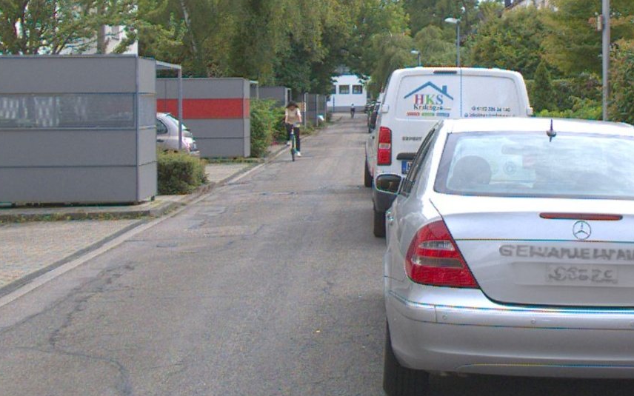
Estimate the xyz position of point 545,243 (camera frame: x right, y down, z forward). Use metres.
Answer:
(1.04, 0.20, 5.42)

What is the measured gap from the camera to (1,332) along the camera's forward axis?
8912 millimetres

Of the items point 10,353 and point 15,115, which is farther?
point 15,115

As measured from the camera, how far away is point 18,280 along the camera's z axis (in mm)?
11605

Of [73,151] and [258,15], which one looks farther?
[258,15]

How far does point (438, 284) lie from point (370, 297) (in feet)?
14.3

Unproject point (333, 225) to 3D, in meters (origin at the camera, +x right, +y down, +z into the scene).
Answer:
(0.22, 0.34, 15.46)

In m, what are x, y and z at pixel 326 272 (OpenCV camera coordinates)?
(0.09, 0.65, 11.19)

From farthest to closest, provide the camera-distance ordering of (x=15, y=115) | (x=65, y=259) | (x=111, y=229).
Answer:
(x=15, y=115), (x=111, y=229), (x=65, y=259)

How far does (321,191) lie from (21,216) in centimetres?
576

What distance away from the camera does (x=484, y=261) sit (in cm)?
546

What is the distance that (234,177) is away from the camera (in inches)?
1112

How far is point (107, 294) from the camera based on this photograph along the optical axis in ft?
34.1

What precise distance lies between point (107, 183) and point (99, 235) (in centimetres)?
332

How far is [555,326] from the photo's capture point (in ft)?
17.5

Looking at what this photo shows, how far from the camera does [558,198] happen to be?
5.60 meters

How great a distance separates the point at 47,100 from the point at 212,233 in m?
5.21

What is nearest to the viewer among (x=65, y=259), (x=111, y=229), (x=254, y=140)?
(x=65, y=259)

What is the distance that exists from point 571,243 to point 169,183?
1766 centimetres

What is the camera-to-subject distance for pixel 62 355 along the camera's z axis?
7821 millimetres

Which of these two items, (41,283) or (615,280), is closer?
(615,280)

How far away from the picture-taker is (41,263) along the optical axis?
13.0 m

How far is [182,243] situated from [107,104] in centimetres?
548
